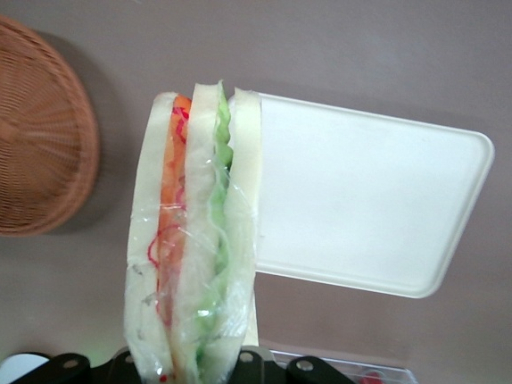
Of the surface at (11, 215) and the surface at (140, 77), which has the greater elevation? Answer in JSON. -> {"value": "surface at (11, 215)"}
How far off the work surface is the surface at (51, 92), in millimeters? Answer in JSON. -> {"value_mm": 18}
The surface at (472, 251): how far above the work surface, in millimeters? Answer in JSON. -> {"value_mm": 0}
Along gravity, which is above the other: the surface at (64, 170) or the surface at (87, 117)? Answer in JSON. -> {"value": "surface at (87, 117)"}
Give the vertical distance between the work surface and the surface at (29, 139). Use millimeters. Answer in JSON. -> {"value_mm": 17}
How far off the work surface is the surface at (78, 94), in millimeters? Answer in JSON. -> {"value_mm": 58}
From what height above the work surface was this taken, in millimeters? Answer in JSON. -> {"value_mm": 511}
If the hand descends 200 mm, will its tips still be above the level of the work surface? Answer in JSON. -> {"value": true}
